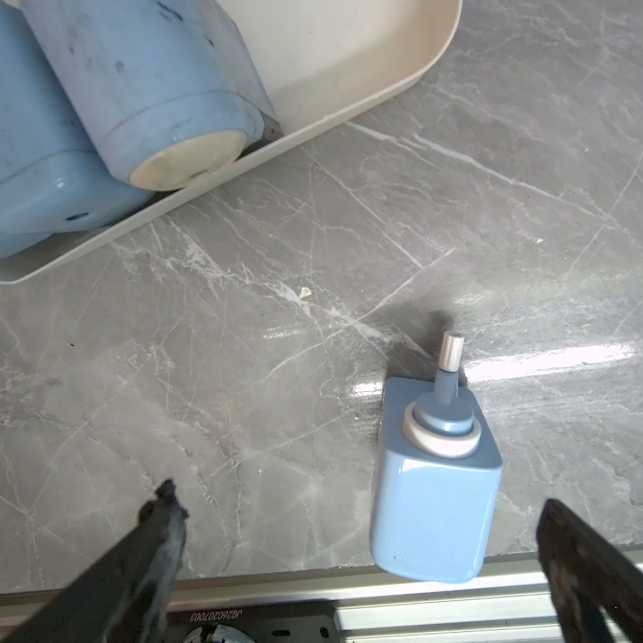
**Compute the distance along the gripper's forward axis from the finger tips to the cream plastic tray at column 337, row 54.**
15.6 cm

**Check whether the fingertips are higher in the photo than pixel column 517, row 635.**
yes

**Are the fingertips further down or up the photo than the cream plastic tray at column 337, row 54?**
down

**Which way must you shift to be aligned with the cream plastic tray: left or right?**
left

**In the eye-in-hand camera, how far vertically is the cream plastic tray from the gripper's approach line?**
11.6 cm up

